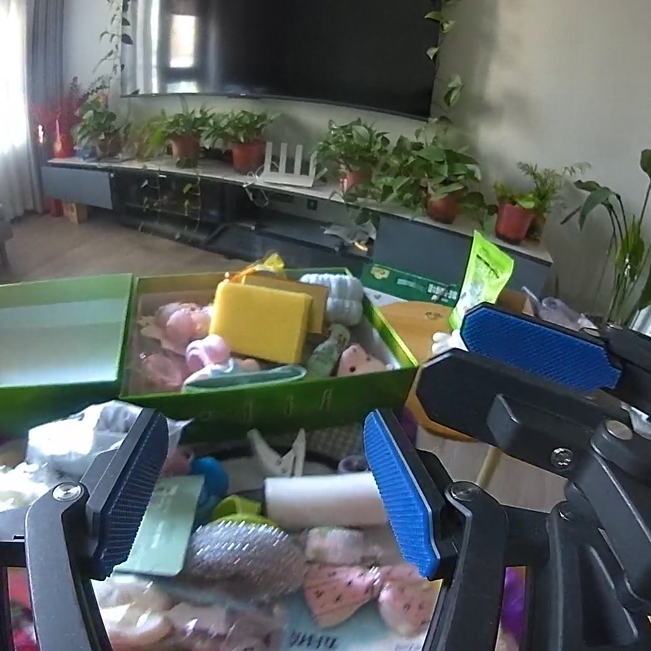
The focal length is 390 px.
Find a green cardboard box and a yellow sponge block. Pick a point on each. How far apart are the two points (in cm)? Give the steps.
Green cardboard box: at (6, 359), depth ≈ 40.5 cm
Yellow sponge block: at (262, 322), depth ≈ 37.8 cm
Difference across the image ≈ 32.5 cm
Depth difference = 40.5 - 37.8 = 2.7 cm
Distance = √(difference across the image² + depth difference²) = √(32.5² + 2.7²) = 32.6 cm
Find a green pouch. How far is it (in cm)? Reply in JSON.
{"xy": [490, 268], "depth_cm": 65.3}
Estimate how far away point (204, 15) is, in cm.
143.7
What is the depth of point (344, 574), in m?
0.206
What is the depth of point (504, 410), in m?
0.071
